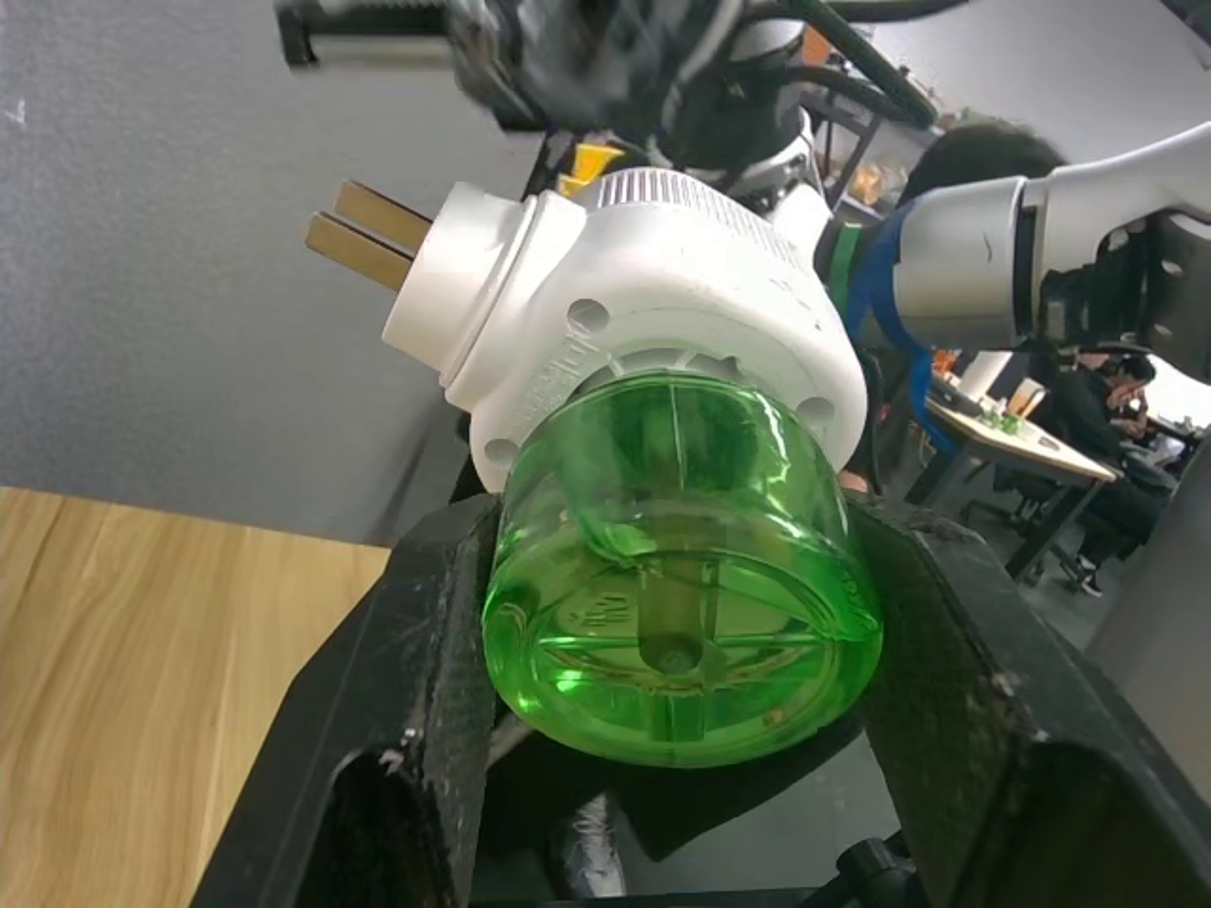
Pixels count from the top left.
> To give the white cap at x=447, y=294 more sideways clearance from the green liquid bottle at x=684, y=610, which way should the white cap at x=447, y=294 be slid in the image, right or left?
left
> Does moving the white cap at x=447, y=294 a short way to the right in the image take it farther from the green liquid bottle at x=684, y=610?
no
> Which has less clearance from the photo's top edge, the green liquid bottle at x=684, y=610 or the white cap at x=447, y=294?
the white cap
